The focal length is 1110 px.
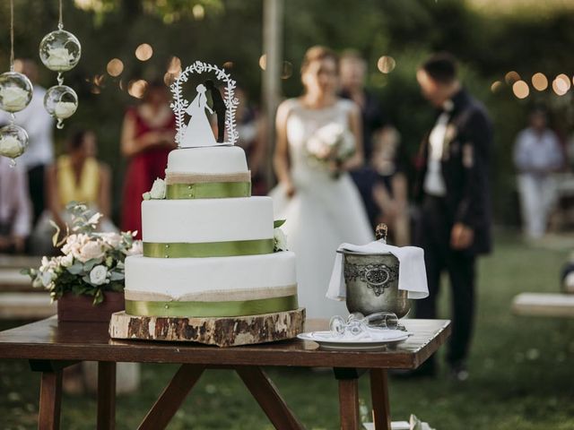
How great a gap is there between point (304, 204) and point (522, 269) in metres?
7.38

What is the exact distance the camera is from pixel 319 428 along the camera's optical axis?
6.24m

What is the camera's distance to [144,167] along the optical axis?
1051 centimetres

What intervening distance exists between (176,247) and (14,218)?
324 inches

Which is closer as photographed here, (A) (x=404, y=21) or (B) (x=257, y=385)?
(B) (x=257, y=385)

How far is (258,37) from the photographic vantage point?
20.2 m

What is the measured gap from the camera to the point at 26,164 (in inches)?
467

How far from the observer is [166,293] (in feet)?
12.1

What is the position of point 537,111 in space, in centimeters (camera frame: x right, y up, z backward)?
(487, 201, -2158)

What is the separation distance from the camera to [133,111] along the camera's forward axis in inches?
413

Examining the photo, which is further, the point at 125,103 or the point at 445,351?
the point at 125,103

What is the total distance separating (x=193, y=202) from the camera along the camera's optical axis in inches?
146

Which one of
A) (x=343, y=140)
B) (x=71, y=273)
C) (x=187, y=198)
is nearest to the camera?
(x=187, y=198)

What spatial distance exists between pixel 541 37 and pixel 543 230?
7666 mm

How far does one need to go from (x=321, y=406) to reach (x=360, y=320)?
338 cm

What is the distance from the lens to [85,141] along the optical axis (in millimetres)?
11484

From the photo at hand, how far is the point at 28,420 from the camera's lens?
6.59 metres

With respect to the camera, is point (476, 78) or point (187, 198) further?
point (476, 78)

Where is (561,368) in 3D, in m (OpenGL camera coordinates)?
(2.07, -1.16, -8.35)

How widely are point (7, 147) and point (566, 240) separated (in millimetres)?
17241

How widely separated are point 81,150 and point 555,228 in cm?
1328

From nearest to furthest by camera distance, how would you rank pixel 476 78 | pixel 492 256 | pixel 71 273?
1. pixel 71 273
2. pixel 492 256
3. pixel 476 78

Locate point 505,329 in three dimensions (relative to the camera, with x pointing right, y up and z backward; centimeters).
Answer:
(204, -107, -1036)
